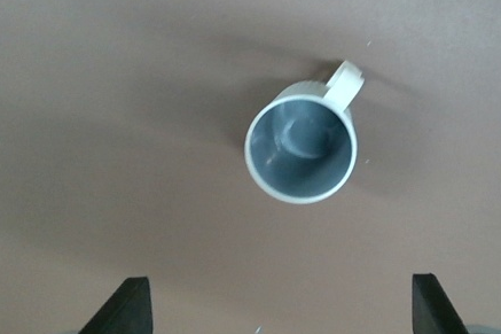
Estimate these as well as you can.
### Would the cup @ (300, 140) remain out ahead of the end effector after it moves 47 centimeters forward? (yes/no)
no

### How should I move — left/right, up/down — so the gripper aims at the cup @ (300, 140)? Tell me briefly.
That's 0 centimeters to the right and 1 centimeter up.

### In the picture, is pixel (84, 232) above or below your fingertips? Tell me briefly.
In the picture, pixel (84, 232) is above the fingertips.

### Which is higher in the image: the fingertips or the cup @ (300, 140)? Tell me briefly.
In the image, the cup @ (300, 140) appears higher than the fingertips.

